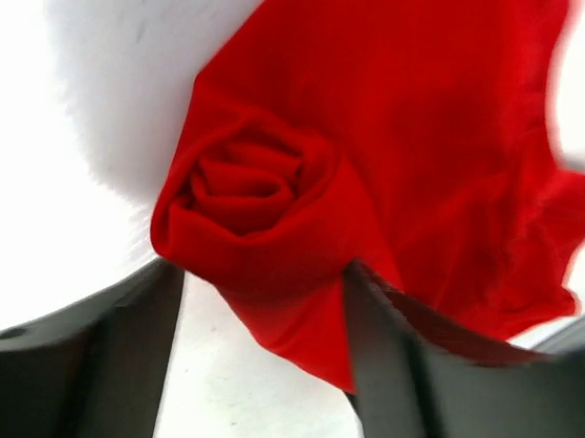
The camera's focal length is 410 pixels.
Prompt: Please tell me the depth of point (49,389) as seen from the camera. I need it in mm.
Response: 63

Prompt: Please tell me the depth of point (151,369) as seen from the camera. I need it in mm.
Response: 113

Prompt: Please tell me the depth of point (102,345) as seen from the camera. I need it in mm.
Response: 81

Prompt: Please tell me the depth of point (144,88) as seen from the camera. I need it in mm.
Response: 132

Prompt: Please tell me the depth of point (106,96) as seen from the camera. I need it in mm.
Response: 129

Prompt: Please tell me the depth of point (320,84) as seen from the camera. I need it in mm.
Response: 149

